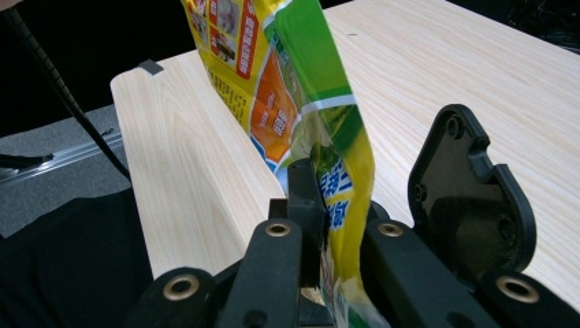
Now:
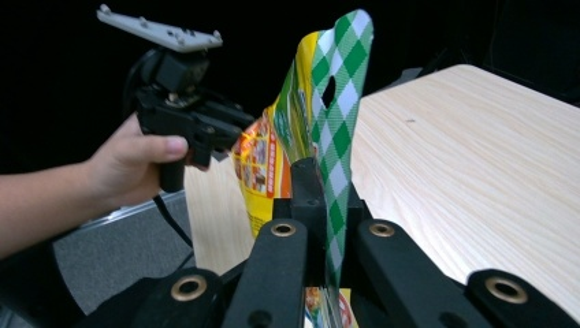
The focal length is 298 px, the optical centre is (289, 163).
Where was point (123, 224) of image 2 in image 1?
[58, 175]
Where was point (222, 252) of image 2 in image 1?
[157, 154]
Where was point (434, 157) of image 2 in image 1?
[372, 65]
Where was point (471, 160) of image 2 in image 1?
[405, 66]
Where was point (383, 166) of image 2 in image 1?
hidden
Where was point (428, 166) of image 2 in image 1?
[366, 72]
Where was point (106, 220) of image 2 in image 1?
[35, 172]
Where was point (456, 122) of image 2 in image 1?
[394, 35]
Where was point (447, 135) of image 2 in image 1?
[386, 46]
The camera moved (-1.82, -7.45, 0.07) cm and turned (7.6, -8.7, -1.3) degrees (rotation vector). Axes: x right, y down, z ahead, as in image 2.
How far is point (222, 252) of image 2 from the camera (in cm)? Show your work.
Same point in image 1: (157, 154)
Lens distortion: small
Without the rotation = (157, 154) rotated by (-7.6, 8.7, 1.3) degrees = (208, 191)
Disparity in y = 191 - 252 = -61 px
Pixels from centre = 191 - 163 = 28 px
Depth = (focal length × move down - pixels from centre × move ahead) / disparity = (298 × (-7.45) - 28 × 0.07) / (-61) = (-2220.1 - 1.96) / (-61) = -2222.06 / (-61) = 36.4 cm
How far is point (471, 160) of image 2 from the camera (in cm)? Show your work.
Same point in image 1: (405, 66)
Lens distortion: small
Without the rotation = (405, 66) rotated by (-7.6, 8.7, 1.3) degrees = (458, 106)
Disparity in y = 106 - 160 = -54 px
Pixels from centre = 106 - 163 = -57 px
Depth = (focal length × move down - pixels from centre × move ahead) / disparity = (298 × (-7.45) - (-57) × 0.07) / (-54) = (-2220.1 - (-3.99)) / (-54) = -2216.11 / (-54) = 41.0 cm
